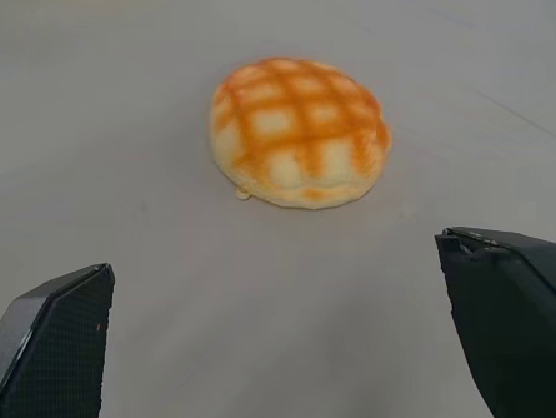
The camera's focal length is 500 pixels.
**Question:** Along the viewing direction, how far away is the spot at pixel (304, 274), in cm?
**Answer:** around 19.4 centimeters

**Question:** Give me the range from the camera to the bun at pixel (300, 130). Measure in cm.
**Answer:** around 21.3 centimeters

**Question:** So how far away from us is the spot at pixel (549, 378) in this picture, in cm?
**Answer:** around 7.0 centimeters

